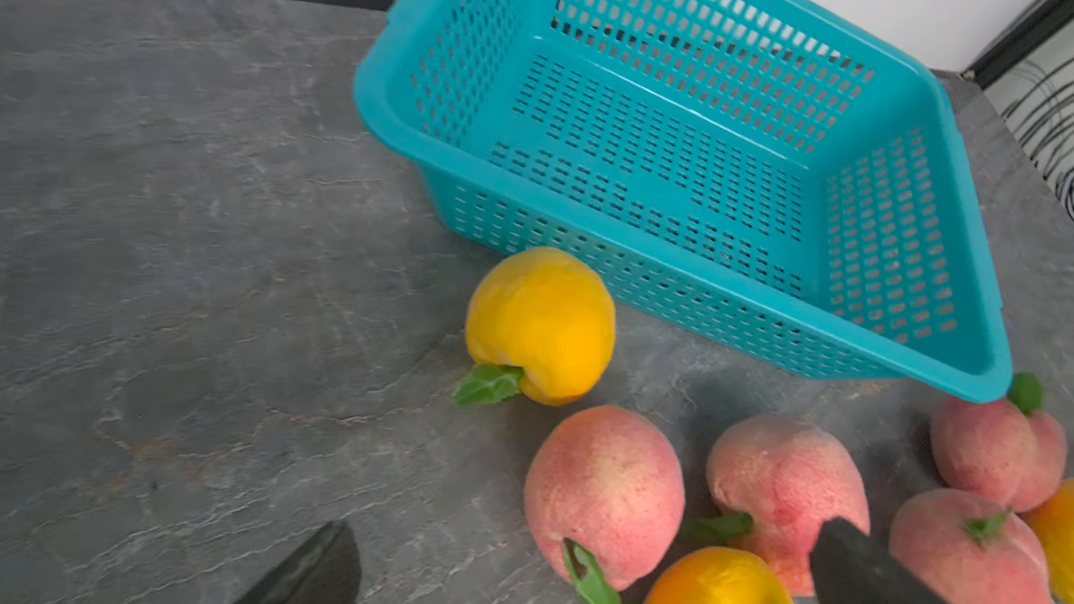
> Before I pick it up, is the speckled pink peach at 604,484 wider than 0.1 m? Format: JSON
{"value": false}
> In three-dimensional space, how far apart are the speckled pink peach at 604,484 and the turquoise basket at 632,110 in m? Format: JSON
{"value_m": 0.291}
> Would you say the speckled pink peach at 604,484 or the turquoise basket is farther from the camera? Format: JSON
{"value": "turquoise basket"}
